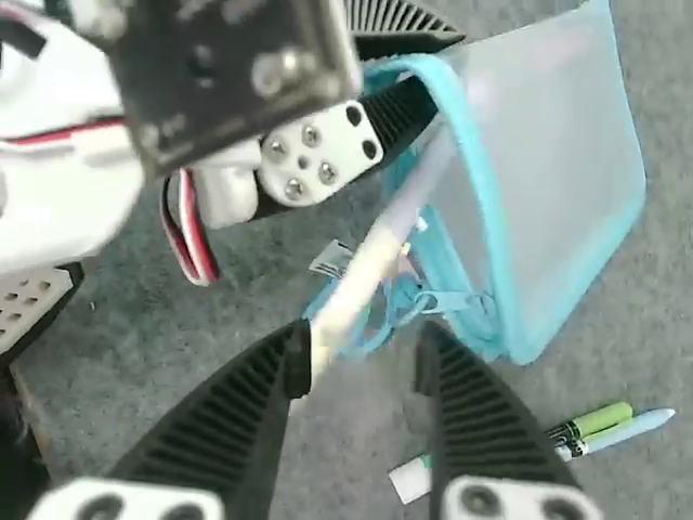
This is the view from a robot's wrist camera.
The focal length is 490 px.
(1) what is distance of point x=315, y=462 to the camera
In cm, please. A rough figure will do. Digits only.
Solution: 29
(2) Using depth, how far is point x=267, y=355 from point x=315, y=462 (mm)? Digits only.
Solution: 203
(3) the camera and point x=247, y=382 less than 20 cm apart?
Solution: yes
